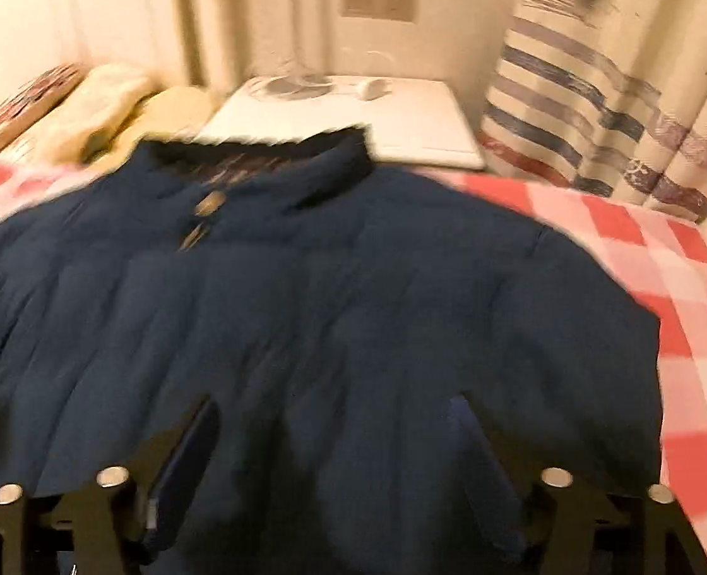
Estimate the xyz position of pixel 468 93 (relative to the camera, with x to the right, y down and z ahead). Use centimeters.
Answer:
(28.6, -47.7, 85.6)

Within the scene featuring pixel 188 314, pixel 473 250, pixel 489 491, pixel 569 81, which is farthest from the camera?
pixel 569 81

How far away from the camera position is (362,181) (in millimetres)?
249

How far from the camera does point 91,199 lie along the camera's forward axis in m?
0.242

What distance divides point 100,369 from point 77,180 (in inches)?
10.30

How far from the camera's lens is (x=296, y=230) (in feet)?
0.713

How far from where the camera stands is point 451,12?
71.1cm

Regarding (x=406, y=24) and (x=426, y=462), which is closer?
(x=426, y=462)

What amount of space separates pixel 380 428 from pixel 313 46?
905mm

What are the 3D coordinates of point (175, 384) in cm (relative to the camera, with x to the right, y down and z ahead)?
(-7.1, 3.9, 14.3)

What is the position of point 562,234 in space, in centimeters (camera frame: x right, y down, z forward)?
(13.2, -3.4, 22.2)

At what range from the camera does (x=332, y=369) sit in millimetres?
151

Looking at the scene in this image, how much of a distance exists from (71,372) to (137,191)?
0.154 m

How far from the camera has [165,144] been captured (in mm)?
278

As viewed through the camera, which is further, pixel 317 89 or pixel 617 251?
pixel 317 89

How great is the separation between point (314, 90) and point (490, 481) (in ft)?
2.726

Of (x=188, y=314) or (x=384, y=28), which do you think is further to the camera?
(x=384, y=28)

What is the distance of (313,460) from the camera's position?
0.422ft

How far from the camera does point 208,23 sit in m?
0.705

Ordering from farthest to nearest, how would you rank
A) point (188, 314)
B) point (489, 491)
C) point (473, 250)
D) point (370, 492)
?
point (473, 250) → point (188, 314) → point (370, 492) → point (489, 491)

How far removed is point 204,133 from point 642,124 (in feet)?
2.375

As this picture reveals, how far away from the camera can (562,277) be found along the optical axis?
0.634ft

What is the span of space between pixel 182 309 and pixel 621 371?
205 millimetres
